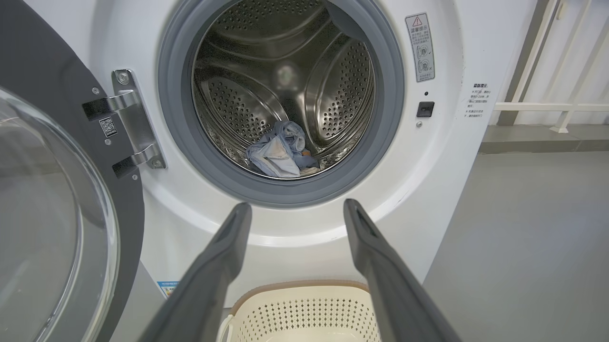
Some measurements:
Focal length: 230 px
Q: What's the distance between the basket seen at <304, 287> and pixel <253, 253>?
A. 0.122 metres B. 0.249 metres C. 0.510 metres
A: A
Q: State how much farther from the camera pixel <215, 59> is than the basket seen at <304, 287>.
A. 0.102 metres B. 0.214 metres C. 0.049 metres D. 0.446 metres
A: A
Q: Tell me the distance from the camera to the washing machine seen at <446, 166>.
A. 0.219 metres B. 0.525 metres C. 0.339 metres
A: C
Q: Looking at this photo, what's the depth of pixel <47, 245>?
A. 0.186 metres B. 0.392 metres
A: A
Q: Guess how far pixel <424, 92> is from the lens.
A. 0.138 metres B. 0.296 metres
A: B
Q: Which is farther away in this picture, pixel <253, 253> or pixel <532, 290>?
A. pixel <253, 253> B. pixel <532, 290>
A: B
